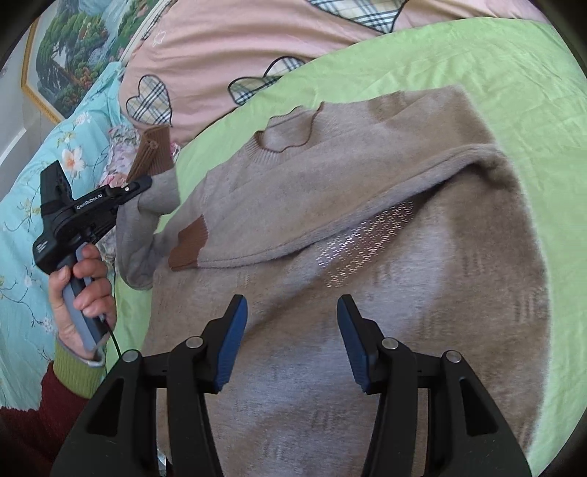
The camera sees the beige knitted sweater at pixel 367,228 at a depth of 170 millimeters.
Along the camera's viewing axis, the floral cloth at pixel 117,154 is 511 millimeters out.
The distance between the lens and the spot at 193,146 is 526 millimeters.
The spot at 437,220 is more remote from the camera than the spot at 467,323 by 31 millimeters.
